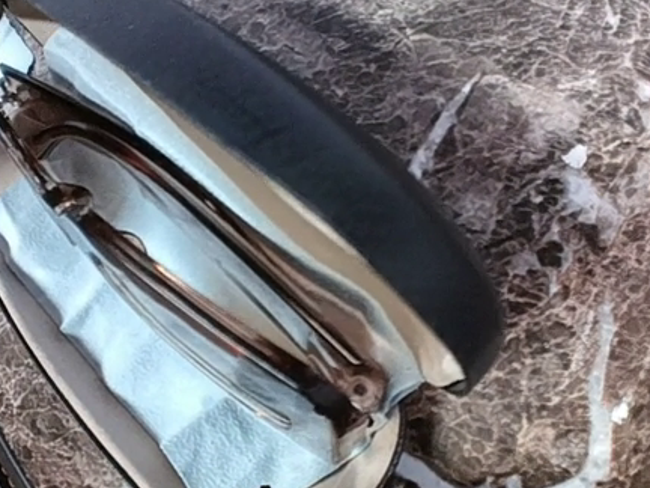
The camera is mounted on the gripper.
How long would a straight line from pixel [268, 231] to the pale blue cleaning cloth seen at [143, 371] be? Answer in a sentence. A string stretched from pixel [268, 231] to the pale blue cleaning cloth seen at [143, 371] would measure 6.3 cm.
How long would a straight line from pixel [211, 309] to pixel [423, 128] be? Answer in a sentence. A string stretched from pixel [211, 309] to pixel [423, 128] would measure 6.4 cm.
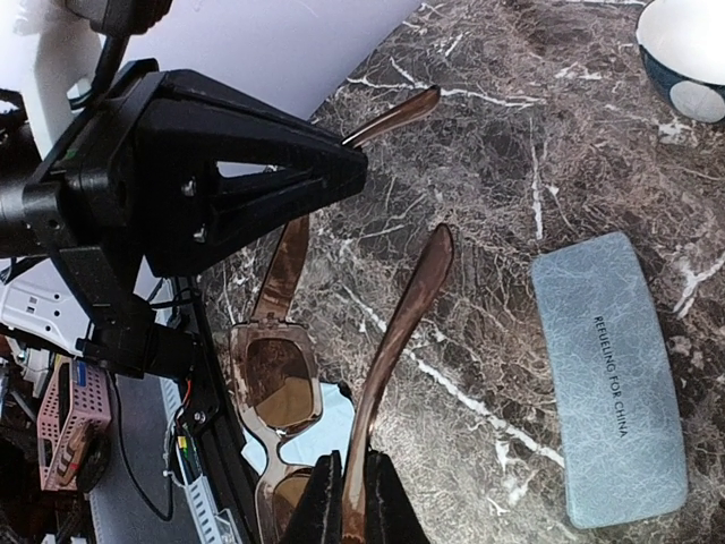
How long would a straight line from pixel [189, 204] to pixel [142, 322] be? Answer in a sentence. A string stretched from pixel [189, 204] to pixel [142, 322] would measure 32.1 cm.
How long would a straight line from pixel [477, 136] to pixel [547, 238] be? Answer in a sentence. A string stretched from pixel [477, 136] to pixel [547, 238] would measure 12.2 cm.
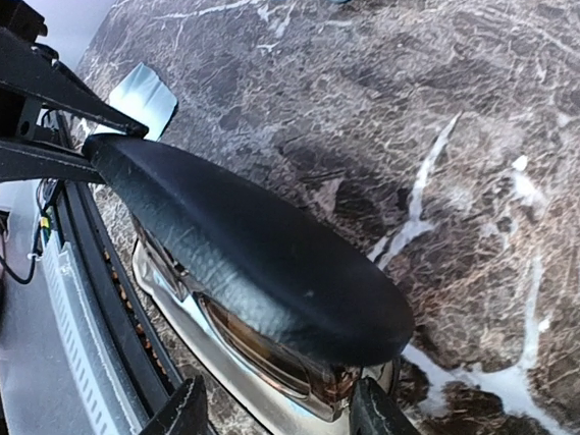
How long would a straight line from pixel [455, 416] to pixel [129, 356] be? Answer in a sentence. A string stretched from pixel [455, 416] to pixel [129, 356] would measure 19.8 cm.
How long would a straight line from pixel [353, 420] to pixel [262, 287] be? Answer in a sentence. A string stretched from pixel [353, 420] to pixel [262, 287] would measure 6.2 cm.
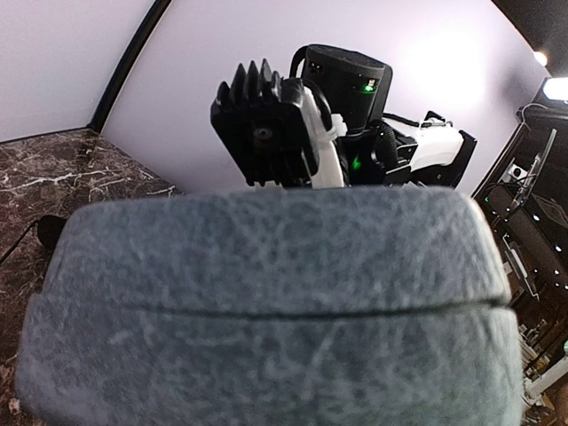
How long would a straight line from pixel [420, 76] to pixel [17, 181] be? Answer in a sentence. A string stretched from pixel [420, 76] to pixel [17, 181] would measure 88.2 cm.
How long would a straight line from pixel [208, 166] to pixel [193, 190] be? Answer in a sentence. A string stretched from pixel [208, 166] to pixel [193, 190] would measure 7.6 cm.
